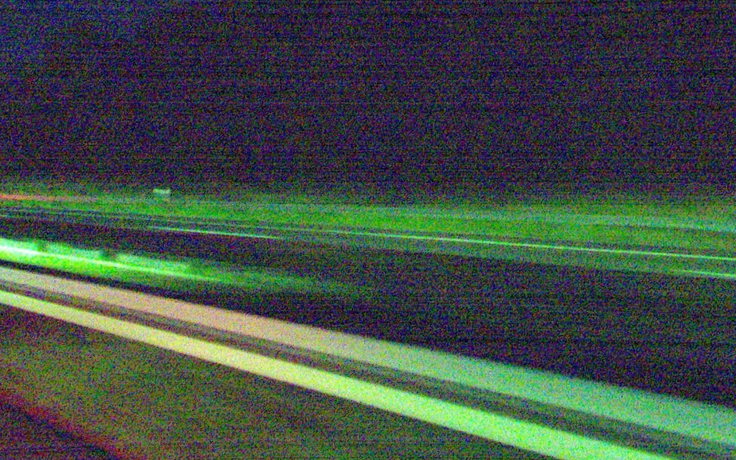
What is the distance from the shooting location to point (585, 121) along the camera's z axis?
26789 millimetres

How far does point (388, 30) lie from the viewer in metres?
37.7

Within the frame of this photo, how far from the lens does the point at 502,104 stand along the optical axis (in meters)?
30.1

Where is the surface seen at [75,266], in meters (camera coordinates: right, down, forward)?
(-5.00, 0.59, 12.43)

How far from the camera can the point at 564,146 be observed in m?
27.7

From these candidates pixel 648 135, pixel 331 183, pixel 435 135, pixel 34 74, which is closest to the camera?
pixel 648 135

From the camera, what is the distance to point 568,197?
27.4 metres

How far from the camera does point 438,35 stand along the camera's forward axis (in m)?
32.7

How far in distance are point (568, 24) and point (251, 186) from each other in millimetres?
20241

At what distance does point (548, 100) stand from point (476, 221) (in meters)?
5.60

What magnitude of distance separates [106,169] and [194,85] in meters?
12.4

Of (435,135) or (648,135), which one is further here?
(435,135)

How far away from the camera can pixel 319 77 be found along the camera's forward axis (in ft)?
121

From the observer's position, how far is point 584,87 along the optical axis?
2637 centimetres

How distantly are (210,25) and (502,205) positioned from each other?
25854mm

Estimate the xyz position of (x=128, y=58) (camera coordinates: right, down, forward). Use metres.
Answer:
(-19.66, -13.66, 58.07)

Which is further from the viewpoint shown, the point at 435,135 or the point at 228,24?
the point at 228,24

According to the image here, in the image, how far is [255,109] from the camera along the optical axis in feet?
132

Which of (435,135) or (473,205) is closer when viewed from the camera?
(473,205)

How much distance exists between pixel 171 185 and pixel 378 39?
17.9m

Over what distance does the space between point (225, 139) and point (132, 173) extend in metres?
9.20

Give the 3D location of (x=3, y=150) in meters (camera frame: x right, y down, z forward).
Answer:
(-32.21, -6.89, 63.26)

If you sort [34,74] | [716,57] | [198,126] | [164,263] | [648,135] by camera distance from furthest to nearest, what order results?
[34,74]
[198,126]
[716,57]
[648,135]
[164,263]
